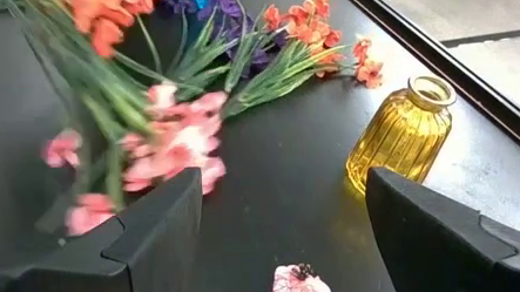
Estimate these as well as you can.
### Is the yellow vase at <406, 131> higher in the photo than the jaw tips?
Yes.

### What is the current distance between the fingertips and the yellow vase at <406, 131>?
The yellow vase at <406, 131> lies roughly 7.7 inches from the fingertips.

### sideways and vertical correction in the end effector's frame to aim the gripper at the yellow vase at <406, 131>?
The in-plane displacement from the gripper axis to the yellow vase at <406, 131> amounts to 3.9 inches to the right and 1.9 inches down.

